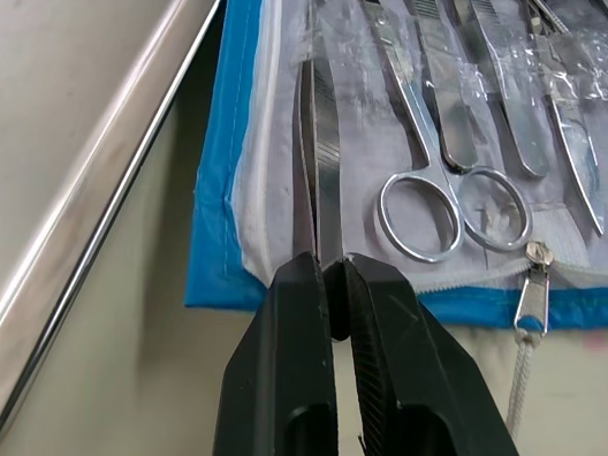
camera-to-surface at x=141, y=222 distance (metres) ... 0.133
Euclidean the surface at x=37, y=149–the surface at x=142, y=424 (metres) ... 0.094
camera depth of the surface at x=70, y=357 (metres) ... 0.114
